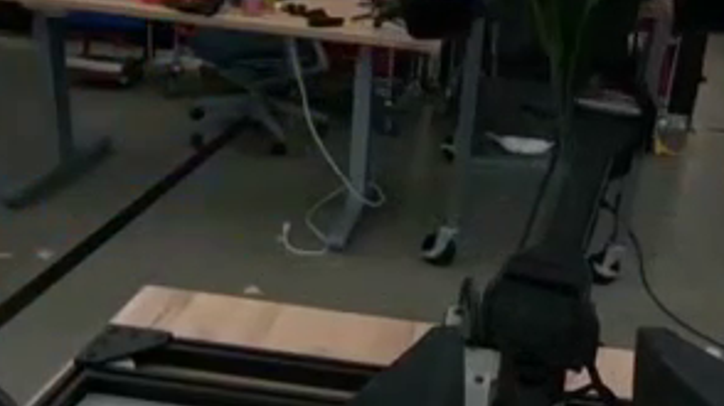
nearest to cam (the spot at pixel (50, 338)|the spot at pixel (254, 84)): The spot at pixel (50, 338).
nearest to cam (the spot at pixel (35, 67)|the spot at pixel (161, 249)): The spot at pixel (161, 249).
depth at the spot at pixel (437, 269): 2.79 meters.
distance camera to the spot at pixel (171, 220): 3.12 meters.
